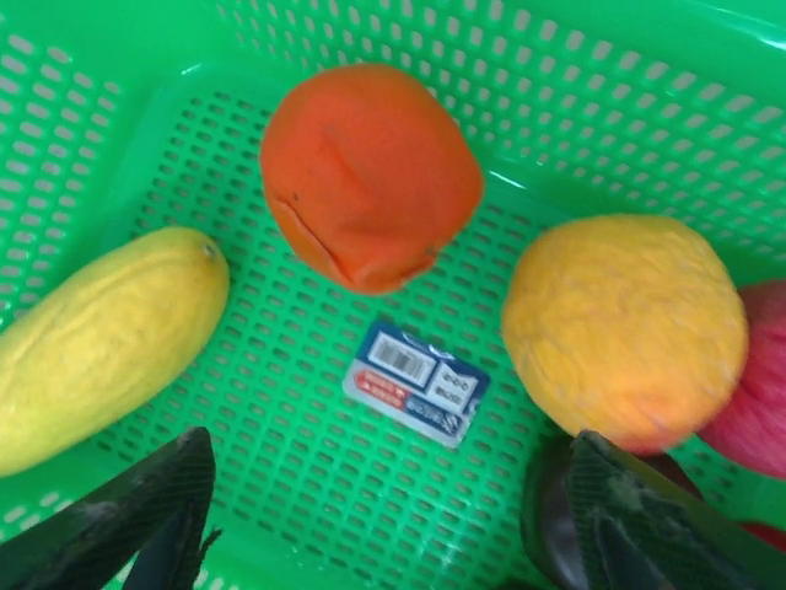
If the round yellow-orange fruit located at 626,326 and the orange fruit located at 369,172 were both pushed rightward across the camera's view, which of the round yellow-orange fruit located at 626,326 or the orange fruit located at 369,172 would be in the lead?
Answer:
The round yellow-orange fruit.
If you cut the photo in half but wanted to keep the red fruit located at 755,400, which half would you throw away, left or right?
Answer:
Left.
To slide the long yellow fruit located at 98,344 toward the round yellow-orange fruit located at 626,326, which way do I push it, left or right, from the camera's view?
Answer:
Right.
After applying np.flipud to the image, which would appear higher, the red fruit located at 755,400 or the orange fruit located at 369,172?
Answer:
The red fruit.
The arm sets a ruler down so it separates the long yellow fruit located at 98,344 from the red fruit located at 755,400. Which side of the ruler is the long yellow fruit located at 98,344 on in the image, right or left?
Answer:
Left.
